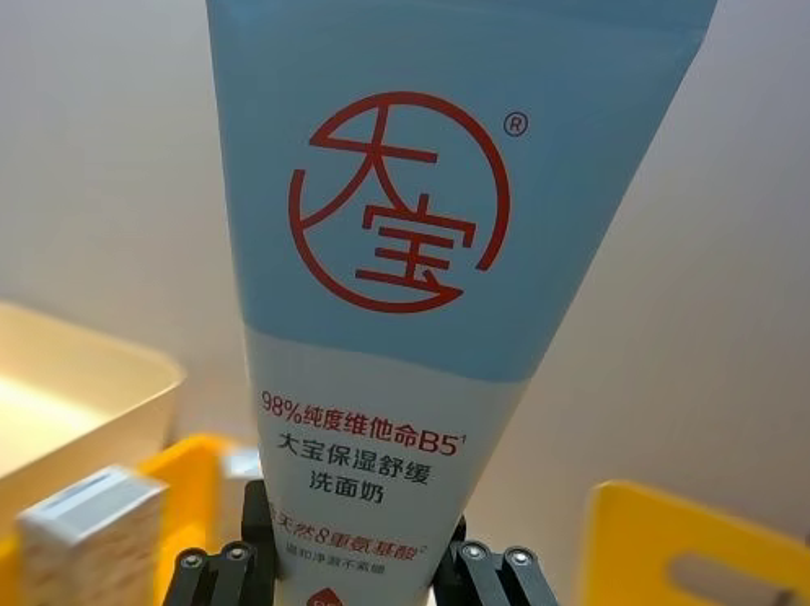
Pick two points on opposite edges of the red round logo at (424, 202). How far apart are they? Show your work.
True size ~ 3.6 cm
Opposite edges: (289, 202), (509, 202)
Apparent size = 509 - 289 = 220 px
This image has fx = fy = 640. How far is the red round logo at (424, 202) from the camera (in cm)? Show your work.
Distance from the camera = focal length * true size / apparent size = 640 * 3.6 / 220 = 10.5 cm
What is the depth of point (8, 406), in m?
0.565
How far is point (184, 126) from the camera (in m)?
0.490
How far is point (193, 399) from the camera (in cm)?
55.0
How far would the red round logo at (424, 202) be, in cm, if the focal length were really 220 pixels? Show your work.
Distance from the camera = focal length * true size / apparent size = 220 * 3.6 / 220 = 3.6 cm
